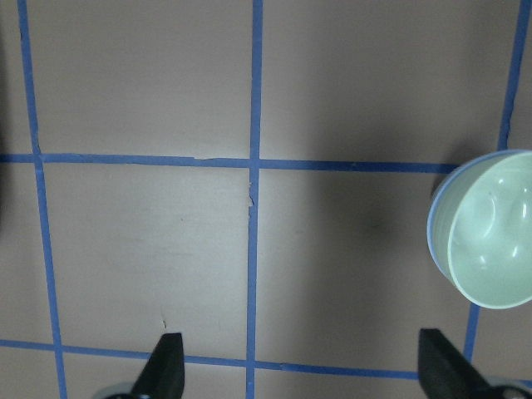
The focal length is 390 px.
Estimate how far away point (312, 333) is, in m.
0.44
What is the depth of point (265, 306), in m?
0.43
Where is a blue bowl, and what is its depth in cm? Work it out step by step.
Location: (435, 237)
Edges: (479, 157), (479, 305)
Apparent span = 305 - 157 = 148 px
Physical span ≈ 12.4 cm
Depth = focal length · physical span / apparent span = 390 · 12.4 / 148 = 32.7 cm
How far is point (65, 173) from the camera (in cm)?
42.5
